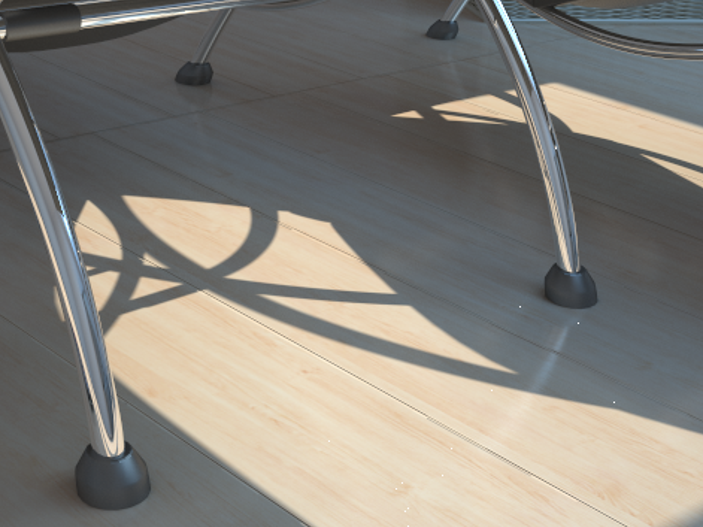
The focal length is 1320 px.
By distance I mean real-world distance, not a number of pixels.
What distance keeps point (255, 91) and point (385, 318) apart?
1.04m

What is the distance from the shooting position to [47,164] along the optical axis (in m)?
1.31

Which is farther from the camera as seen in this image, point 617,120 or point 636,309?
point 617,120

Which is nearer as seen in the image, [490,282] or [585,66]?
[490,282]

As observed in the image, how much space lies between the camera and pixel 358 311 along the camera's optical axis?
176 cm

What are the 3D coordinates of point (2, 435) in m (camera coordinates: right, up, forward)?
(-0.37, -0.18, 1.43)

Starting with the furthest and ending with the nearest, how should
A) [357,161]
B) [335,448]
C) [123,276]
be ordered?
[357,161] > [123,276] > [335,448]

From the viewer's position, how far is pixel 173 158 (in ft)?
7.43

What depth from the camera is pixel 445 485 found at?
140 centimetres

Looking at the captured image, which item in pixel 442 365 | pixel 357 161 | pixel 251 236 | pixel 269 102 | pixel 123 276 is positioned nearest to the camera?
pixel 442 365

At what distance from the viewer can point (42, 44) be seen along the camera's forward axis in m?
1.87

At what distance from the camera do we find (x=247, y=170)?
2234 mm

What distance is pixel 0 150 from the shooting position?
7.37 ft

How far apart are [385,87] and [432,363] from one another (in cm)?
122

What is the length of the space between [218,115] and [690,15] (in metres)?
1.60

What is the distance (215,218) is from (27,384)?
0.56 meters

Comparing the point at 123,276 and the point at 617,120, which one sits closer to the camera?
the point at 123,276

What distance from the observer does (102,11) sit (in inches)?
56.0

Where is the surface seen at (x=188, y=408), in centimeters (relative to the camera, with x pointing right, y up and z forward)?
(-18, -16, 150)

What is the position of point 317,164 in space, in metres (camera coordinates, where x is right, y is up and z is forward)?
(-0.06, 0.17, 2.29)

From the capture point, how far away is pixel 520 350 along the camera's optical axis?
1693mm

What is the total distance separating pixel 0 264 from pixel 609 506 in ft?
2.96

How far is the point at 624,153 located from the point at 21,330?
49.6 inches
